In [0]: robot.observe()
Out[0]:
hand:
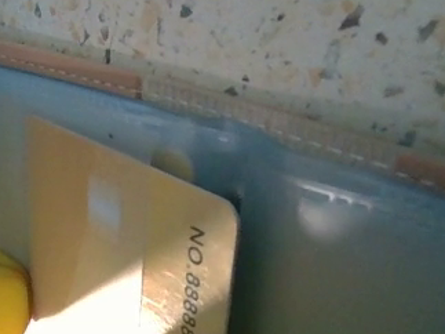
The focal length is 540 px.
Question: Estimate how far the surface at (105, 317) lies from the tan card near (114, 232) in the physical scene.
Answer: 0.7 inches.

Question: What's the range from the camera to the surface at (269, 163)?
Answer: 2.9 inches.

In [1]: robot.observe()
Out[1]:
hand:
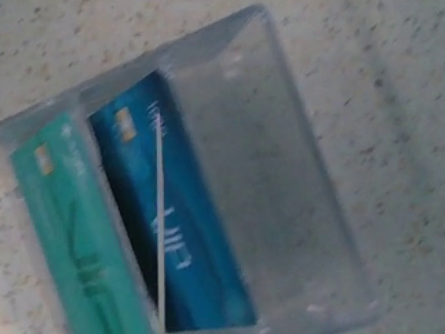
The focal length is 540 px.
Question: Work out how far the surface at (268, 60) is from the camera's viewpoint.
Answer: 9.1 inches.

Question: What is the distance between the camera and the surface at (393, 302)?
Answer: 9.0 inches.

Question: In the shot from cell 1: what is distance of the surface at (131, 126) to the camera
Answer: 7.3 inches.

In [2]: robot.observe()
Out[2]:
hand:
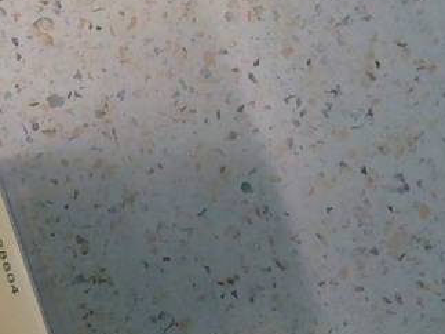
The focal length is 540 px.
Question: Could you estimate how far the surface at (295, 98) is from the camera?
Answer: 6.3 inches.

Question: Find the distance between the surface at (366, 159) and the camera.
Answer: 6.3 inches.

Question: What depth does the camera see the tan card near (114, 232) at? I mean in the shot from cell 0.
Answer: 3.5 inches.

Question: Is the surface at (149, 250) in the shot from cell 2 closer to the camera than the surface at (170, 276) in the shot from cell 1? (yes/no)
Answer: Yes.

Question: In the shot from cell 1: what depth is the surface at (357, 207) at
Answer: 9.0 inches.

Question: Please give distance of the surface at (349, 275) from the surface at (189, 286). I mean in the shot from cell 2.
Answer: 1.8 inches.

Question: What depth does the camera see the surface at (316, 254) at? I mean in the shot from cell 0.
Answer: 2.9 inches.

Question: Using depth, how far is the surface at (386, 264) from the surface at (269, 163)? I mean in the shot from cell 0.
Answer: 0.8 inches.

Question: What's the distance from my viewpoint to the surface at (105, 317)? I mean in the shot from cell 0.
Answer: 3.8 inches.

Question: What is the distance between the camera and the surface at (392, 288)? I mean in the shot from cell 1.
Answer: 9.0 inches.

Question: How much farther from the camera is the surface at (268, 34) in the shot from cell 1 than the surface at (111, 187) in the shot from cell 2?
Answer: 2.9 inches.

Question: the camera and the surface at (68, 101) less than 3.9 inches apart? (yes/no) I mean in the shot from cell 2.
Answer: No.

